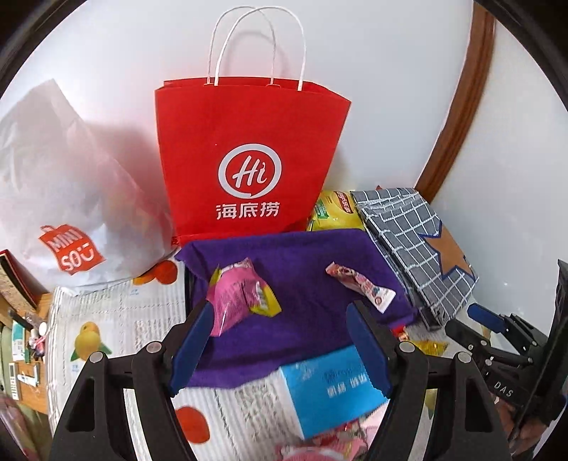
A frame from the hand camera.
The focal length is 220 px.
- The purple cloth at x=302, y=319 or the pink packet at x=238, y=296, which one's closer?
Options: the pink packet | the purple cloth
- the pink packet
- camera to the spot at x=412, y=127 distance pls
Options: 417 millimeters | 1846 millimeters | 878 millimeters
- 417 millimeters
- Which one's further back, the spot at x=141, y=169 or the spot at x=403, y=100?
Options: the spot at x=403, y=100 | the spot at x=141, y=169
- the spot at x=403, y=100
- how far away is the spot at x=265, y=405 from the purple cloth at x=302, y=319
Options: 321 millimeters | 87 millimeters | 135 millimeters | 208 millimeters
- 135 millimeters
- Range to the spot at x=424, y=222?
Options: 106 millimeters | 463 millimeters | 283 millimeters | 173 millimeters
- 463 millimeters
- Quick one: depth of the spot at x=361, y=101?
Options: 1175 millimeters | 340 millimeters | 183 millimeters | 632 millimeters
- 340 millimeters
